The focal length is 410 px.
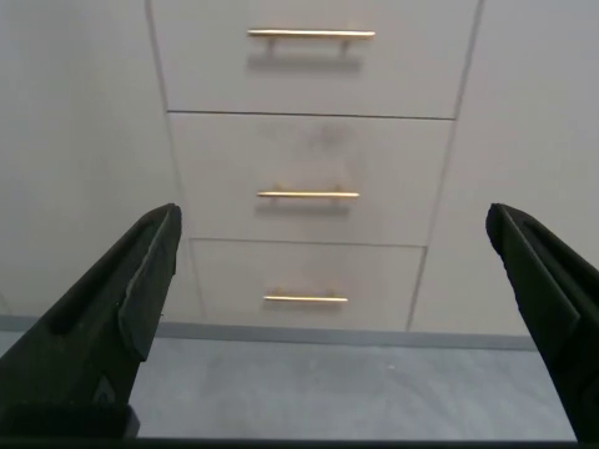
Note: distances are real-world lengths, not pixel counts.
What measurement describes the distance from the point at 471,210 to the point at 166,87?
48.7 centimetres

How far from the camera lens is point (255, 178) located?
0.62 metres

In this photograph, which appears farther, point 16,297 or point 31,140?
point 16,297

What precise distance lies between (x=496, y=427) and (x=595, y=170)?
467 mm

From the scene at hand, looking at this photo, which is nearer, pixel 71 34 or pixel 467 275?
pixel 71 34

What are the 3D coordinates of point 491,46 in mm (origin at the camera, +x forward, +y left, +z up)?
(501, -238, 221)

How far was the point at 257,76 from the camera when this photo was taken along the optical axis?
52.8 centimetres

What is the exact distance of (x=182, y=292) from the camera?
79.5 centimetres

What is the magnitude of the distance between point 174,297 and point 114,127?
0.36 metres

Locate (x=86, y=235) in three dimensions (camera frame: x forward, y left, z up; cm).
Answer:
(71.5, 37.0, -1.8)

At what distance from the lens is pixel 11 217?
702 millimetres

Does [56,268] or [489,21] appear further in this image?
[56,268]

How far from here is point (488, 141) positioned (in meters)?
0.58

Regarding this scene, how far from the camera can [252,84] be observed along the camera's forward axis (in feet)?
1.75

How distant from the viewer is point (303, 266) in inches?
28.60

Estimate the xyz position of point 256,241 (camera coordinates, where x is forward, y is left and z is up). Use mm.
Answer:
(697, 73, -28)

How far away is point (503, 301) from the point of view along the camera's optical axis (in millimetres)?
775

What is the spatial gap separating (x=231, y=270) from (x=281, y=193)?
0.20m

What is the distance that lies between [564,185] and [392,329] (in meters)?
0.41

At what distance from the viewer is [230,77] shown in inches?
20.88

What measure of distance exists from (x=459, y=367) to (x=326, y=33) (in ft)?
2.21
